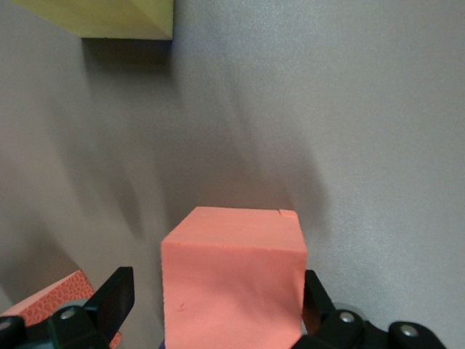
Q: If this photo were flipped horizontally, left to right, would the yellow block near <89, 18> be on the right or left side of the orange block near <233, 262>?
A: right
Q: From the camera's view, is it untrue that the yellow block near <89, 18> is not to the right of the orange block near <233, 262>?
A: no
